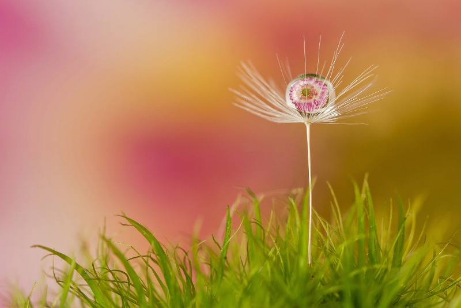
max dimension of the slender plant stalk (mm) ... 11
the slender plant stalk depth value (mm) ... 47
